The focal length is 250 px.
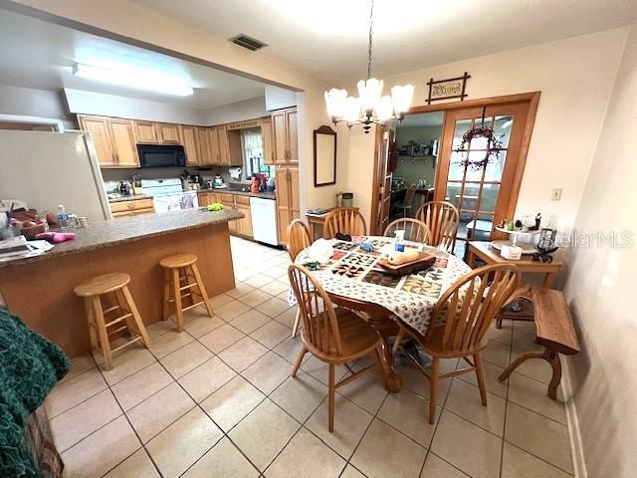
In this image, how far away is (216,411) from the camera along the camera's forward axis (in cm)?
152

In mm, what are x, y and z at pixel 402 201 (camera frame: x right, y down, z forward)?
(2097, -930, 6305)

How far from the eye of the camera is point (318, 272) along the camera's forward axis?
163cm

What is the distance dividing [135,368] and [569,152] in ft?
13.1

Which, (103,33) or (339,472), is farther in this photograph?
(103,33)

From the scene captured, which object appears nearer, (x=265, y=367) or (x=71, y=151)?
(x=265, y=367)

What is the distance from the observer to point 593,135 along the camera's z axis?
2.16 m

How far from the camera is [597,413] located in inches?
47.8

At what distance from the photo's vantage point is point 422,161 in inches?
271

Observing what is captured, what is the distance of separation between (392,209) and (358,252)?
15.0 feet

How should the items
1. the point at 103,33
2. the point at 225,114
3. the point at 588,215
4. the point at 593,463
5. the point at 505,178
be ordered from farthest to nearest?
the point at 225,114, the point at 505,178, the point at 588,215, the point at 103,33, the point at 593,463

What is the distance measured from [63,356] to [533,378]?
263cm

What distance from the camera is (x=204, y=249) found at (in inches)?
103

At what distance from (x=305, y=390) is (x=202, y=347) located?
948mm

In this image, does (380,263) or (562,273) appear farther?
(562,273)

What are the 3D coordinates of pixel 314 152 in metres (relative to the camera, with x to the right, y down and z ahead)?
(-0.06, -1.15, 3.37)

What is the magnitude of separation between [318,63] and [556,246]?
2.94 metres

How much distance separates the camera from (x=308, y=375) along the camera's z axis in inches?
69.7

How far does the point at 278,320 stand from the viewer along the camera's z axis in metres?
2.39

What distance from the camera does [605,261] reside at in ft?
5.05

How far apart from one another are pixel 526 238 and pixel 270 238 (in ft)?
11.1

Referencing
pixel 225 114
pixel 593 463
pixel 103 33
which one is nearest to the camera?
pixel 593 463

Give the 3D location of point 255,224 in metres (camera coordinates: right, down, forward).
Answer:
(-1.12, -0.25, 4.47)
